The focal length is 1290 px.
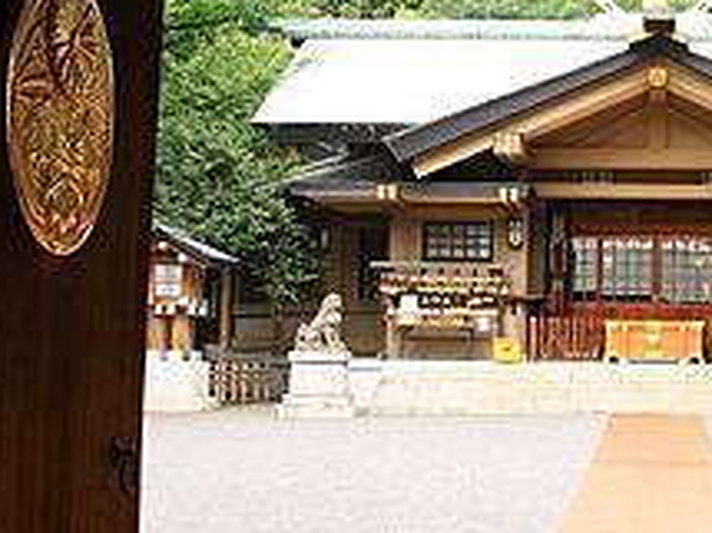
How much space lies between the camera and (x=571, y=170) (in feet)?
55.3

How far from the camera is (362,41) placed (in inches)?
902

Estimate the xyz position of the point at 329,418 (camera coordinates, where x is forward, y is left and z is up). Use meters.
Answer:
(14.50, 0.25, -1.65)

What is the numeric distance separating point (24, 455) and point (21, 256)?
1.03 feet

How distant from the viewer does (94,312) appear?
2.46m

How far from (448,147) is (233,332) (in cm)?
447

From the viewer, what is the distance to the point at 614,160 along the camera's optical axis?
54.8 feet

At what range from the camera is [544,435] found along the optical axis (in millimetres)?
12030

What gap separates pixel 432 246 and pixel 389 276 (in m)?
0.87

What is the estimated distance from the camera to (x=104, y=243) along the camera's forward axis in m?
2.50

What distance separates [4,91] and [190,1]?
17.0 meters

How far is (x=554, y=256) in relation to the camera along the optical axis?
17.2 meters

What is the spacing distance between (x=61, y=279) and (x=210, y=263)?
14.2 metres

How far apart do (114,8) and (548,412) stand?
12.6 meters

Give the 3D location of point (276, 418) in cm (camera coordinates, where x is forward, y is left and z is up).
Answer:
(1468, 82, -166)

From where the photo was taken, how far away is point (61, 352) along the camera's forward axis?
2316mm

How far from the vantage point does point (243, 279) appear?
753 inches

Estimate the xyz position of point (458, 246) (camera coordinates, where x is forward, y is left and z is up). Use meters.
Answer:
(17.23, -1.38, 0.27)
